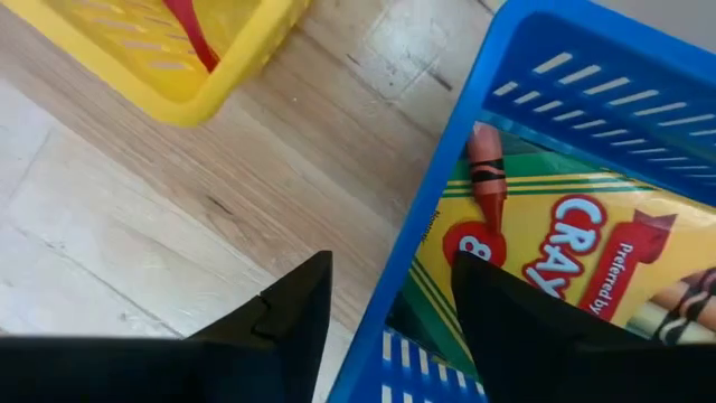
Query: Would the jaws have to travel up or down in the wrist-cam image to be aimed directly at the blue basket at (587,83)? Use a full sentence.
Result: For the fingers to point right at the blue basket at (587,83), the wrist-cam view says move up.
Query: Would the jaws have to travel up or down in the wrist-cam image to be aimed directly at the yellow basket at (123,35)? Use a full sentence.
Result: For the fingers to point right at the yellow basket at (123,35), the wrist-cam view says move up.
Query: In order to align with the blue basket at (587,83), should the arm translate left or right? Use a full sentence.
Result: Relative to the end effector, the blue basket at (587,83) falls on the right.
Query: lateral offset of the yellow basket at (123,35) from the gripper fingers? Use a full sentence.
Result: The horizontal offset in the image from the tool tip to the yellow basket at (123,35) is 66 mm left.
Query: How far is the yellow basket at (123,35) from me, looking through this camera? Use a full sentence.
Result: The distance from the camera to the yellow basket at (123,35) comes out to 85 mm.
